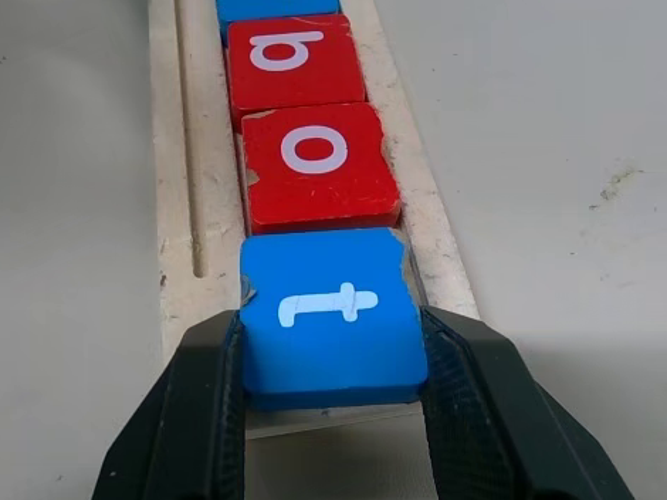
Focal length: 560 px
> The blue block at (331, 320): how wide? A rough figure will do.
About 1 in.
